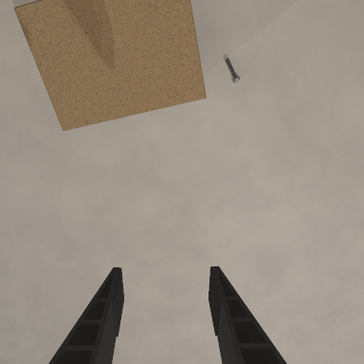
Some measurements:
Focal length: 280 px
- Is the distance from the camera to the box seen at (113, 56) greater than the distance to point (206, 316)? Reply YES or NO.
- NO
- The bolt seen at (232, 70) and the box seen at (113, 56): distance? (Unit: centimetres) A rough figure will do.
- 13 centimetres
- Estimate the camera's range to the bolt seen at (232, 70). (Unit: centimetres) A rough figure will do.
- 27 centimetres
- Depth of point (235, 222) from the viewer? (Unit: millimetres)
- 346 millimetres
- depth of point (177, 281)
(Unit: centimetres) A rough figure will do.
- 39 centimetres
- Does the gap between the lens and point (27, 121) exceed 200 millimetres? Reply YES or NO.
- YES
